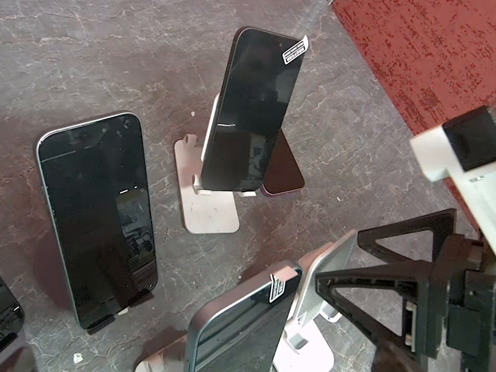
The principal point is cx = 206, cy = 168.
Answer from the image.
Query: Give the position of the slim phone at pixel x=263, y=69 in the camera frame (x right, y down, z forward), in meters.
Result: (0.052, -0.083, 0.297)
